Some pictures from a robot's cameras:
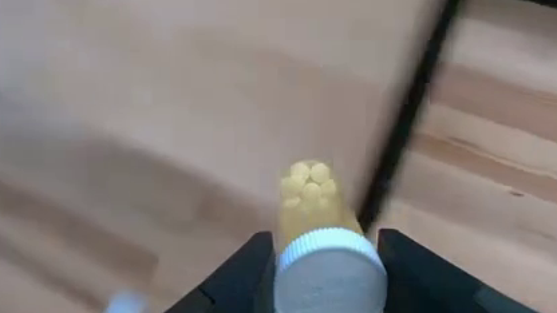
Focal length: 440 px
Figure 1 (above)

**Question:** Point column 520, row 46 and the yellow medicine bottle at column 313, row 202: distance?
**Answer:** 0.307 meters

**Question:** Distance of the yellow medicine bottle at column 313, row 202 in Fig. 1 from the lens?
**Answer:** 0.120 meters

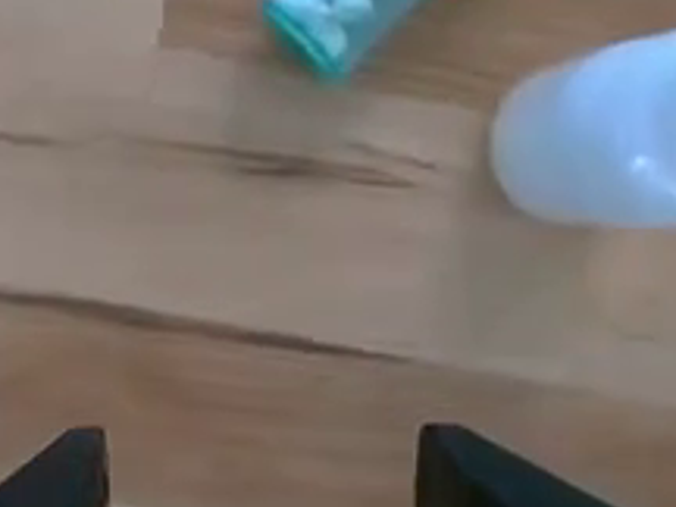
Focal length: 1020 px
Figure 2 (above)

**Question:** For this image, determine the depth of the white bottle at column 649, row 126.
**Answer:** 0.170 meters

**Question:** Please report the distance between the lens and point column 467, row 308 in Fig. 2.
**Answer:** 0.232 meters

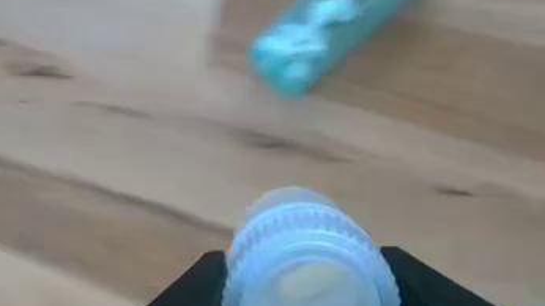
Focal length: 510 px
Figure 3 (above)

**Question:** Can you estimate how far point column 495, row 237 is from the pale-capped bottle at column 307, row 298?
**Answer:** 0.108 meters

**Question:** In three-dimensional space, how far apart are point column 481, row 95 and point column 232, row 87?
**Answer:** 0.084 meters

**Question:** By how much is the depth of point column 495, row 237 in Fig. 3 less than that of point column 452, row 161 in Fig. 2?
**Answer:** 0.057 meters

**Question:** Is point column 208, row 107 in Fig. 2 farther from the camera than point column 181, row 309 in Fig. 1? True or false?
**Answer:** true

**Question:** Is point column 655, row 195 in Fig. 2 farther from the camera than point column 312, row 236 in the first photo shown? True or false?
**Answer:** true

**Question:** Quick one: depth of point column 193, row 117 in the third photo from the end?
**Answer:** 0.416 meters

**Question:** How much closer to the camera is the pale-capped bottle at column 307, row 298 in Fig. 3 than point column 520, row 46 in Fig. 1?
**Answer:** 0.256 meters

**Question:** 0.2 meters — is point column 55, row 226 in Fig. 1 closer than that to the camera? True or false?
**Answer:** false

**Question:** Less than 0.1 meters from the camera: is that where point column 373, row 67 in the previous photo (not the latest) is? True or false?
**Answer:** false

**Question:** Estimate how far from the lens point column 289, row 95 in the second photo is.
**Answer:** 0.221 meters

